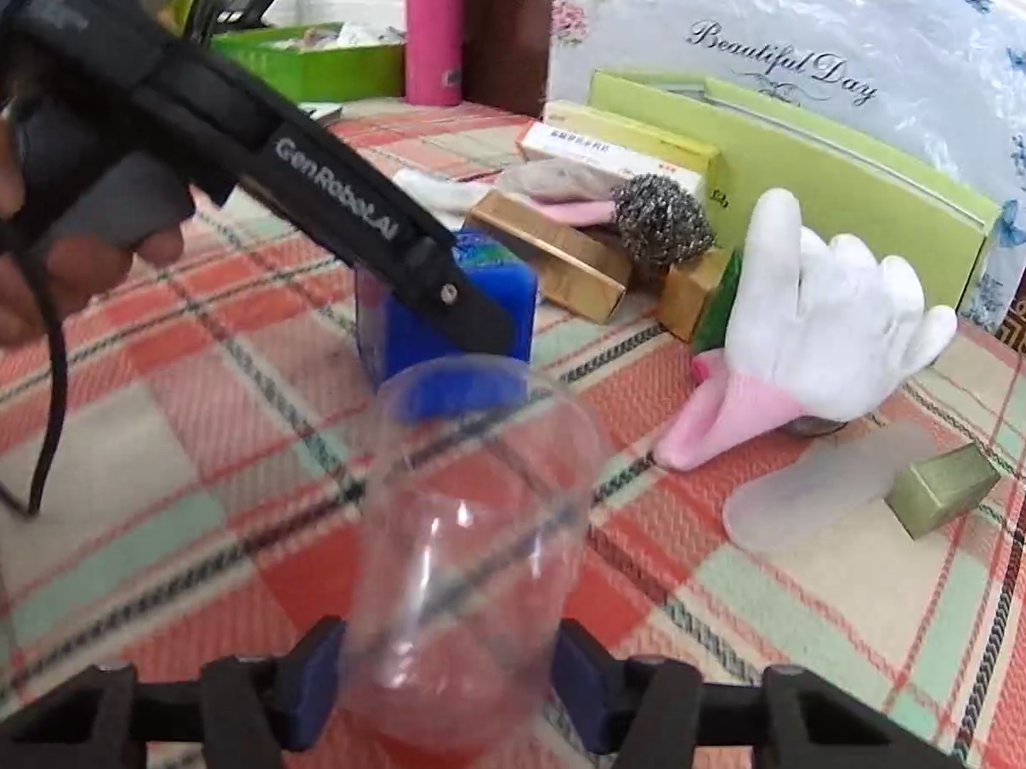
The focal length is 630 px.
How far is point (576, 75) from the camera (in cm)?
53.6
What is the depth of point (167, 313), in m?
0.29
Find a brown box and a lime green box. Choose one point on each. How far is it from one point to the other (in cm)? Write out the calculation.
Brown box: at (580, 273), depth ~ 27.7 cm
Lime green box: at (371, 70), depth ~ 62.2 cm
Offset in the image plane ~ 40.5 cm
Depth offset = 62.2 - 27.7 = 34.5 cm
Straight-line distance = sqrt(offset in the image plane**2 + depth offset**2) = sqrt(40.5**2 + 34.5**2) = 53.2 cm
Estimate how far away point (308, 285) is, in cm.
30.8
